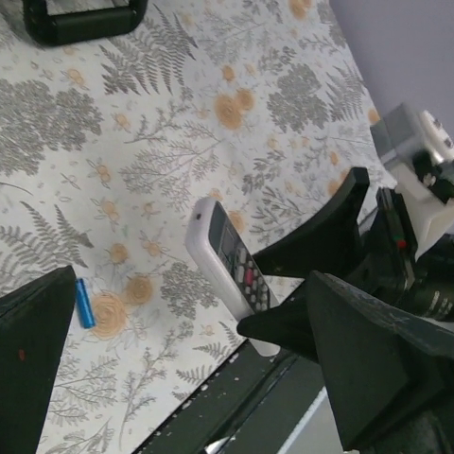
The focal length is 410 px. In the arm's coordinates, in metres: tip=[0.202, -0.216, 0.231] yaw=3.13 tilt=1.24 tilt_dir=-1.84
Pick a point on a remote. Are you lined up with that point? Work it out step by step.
Remote: pixel (219, 253)
Going straight down, the gripper lands at: (25, 317)
Error right in the image ~ 0.081 m
Error up in the image ~ 0.038 m
Image right, in the arm's axes = (cos(yaw), sin(yaw)) = (cos(3.13), sin(3.13)) = (-1.000, 0.012)
Image up, in the arm's axes = (-sin(yaw), cos(yaw)) = (-0.012, -1.000)
Move = error right * image right + error up * image up = 0.081 * (-1.000, 0.012) + 0.038 * (-0.012, -1.000) = (-0.081, -0.037) m
Target = tip + move = (0.202, -0.216) + (-0.081, -0.037) = (0.121, -0.253) m
Distance to move = sqrt((-0.081)**2 + (-0.037)**2) = 0.089 m
Lined up (within 0.02 m)? 0.089 >= 0.02, so no
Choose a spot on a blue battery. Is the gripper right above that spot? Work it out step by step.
Blue battery: pixel (88, 321)
Going straight down, the gripper lands at: (25, 317)
Error right in the image ~ 0.050 m
Error up in the image ~ 0.000 m
Image right, in the arm's axes = (cos(yaw), sin(yaw)) = (cos(3.13), sin(3.13)) = (-1.000, 0.012)
Image up, in the arm's axes = (-sin(yaw), cos(yaw)) = (-0.012, -1.000)
Move = error right * image right + error up * image up = 0.050 * (-1.000, 0.012) + 0.000 * (-0.012, -1.000) = (-0.050, 0.001) m
Target = tip + move = (0.202, -0.216) + (-0.050, 0.001) = (0.152, -0.215) m
Distance to move = sqrt((-0.050)**2 + 0.001**2) = 0.050 m
Lined up (within 0.02 m)? 0.050 >= 0.02, so no
